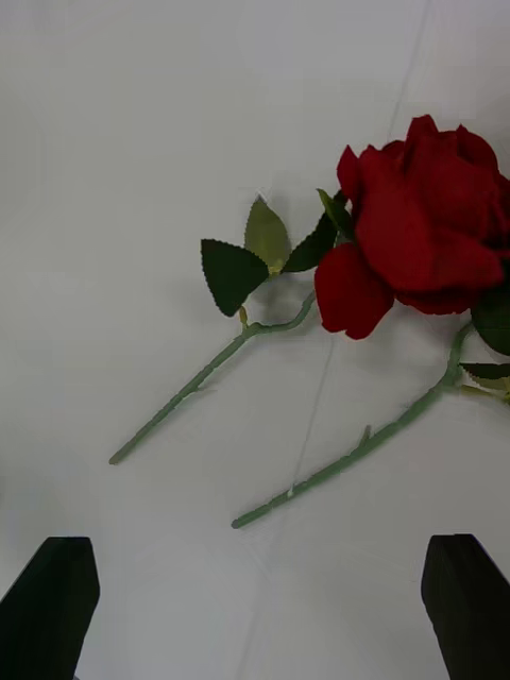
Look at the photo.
In camera coordinates, the spot at pixel (337,573) has a depth of 255 mm.
The distance between the lens and the spot at pixel (435,438) is 224 mm.
The spot at pixel (155,588) is at a depth of 320 mm.
The z-distance from the camera to the spot at pixel (403,465) is 232 mm.
The estimated depth of the spot at pixel (293,112) from the camera is 242 mm.
